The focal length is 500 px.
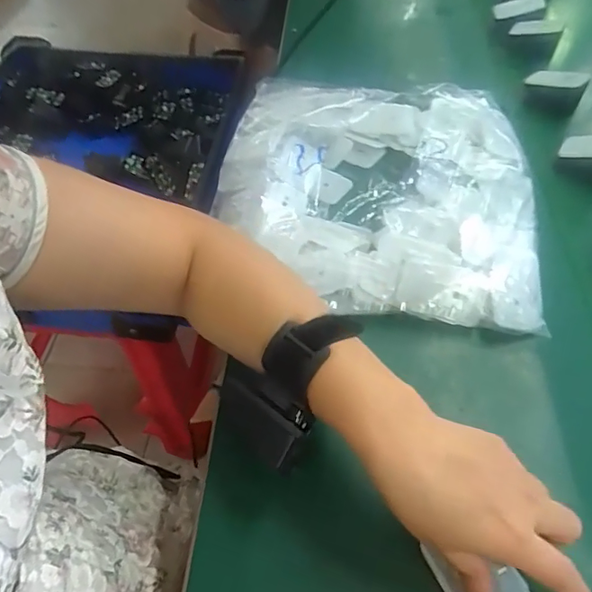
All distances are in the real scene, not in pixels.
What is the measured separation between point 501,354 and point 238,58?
0.711 m

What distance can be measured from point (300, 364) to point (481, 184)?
0.288m

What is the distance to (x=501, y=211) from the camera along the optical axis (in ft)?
1.466

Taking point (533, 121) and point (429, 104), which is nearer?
point (429, 104)

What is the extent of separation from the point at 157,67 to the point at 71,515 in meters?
0.786

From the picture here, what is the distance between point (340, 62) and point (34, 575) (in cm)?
101.3

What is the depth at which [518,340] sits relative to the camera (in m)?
0.409

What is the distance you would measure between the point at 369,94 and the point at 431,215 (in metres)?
0.182

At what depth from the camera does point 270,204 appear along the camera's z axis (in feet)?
1.499

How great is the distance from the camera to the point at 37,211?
0.255 m

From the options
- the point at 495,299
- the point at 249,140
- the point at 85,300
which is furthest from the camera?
the point at 249,140

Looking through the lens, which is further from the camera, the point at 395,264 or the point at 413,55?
the point at 413,55

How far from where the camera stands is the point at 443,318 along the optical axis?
1.334ft

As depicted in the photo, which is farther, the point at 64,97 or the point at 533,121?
the point at 64,97

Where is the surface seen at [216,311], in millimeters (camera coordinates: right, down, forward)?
(-53, 11, 336)

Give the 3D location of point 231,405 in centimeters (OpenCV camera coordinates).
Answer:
(-4.2, 7.2, 33.0)

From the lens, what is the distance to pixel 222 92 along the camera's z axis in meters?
0.885

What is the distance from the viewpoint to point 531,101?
626mm

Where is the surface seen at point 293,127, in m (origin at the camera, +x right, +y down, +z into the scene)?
(-0.002, -0.179, 0.532)

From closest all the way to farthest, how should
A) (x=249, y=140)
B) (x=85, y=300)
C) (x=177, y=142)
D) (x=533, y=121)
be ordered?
1. (x=85, y=300)
2. (x=249, y=140)
3. (x=533, y=121)
4. (x=177, y=142)

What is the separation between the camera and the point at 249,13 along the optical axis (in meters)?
1.118

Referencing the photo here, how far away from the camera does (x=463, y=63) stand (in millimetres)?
839
